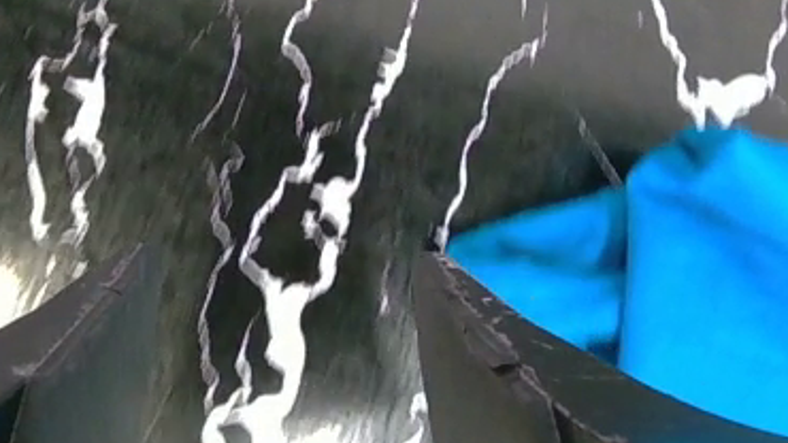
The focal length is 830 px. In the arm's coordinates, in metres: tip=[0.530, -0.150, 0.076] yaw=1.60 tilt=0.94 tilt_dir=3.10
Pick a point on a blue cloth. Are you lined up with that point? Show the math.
Blue cloth: at (782, 286)
Where the gripper would land if lowered vertically: (262, 265)
Gap right in the picture ≈ 0.123 m
Gap up in the picture ≈ -0.004 m
Picture right, in the arm's axes = (cos(yaw), sin(yaw)) = (cos(1.60), sin(1.60)) = (-0.029, 1.000)
Picture up, in the arm's axes = (-sin(yaw), cos(yaw)) = (-1.000, -0.029)
Move = gap right × picture right + gap up × picture up = 0.123 × (-0.029, 1.000) + (-0.004) × (-1.000, -0.029) = (0.000, 0.123) m
Target = tip + move = (0.530, -0.150) + (0.000, 0.123) = (0.530, -0.027) m
Distance to move = √(0.000² + 0.123²) = 0.123 m
Lined up (within 0.02 m)? 0.123 ≥ 0.02, so no
